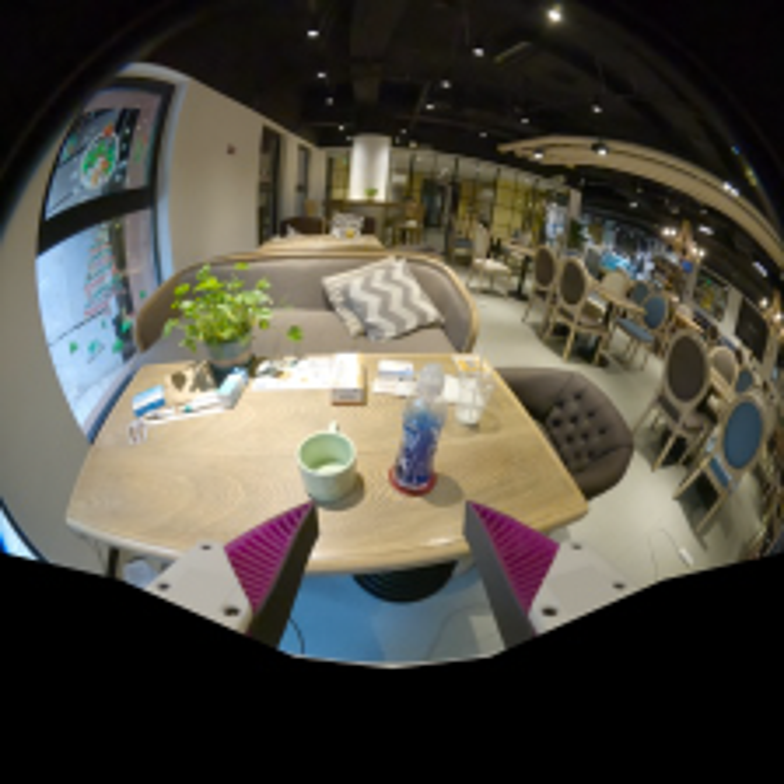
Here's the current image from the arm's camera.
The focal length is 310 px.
1. Moving the leafy green plant toward the striped cushion near (x=379, y=299): is that a move to the left or to the right in this view?
right
2. For the slim blue bottle to end up at the leafy green plant, does it shift right or left?
left
3. Quick one: is the small round green cup farther from the lens than the striped cushion near (x=379, y=299), or closer?
closer
4. So the gripper opens to 0.7 meters. Is the striped cushion near (x=379, y=299) too wide for it? (Y/N)
N
5. Relative to the small round green cup near (x=327, y=460), where is the leafy green plant near (x=225, y=316) along the camera's left/right, up/down and forward/back axes? Answer in m.
0.286 meters to the left / 0.312 meters up / 0.096 meters forward
6. To reach the striped cushion near (x=379, y=299), which is stationary, would the slim blue bottle move closer to the camera or farther from the camera?
farther
